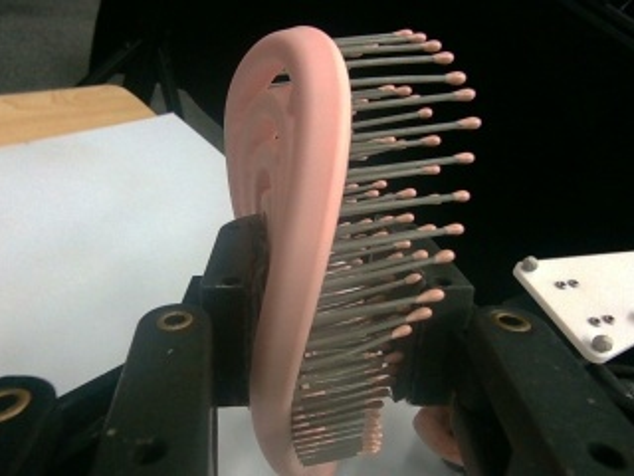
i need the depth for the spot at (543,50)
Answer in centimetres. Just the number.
88.3
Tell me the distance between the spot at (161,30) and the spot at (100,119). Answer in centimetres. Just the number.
99.4
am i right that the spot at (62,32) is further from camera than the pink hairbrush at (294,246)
yes
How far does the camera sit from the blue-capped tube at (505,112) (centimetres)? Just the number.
blue-capped tube not found
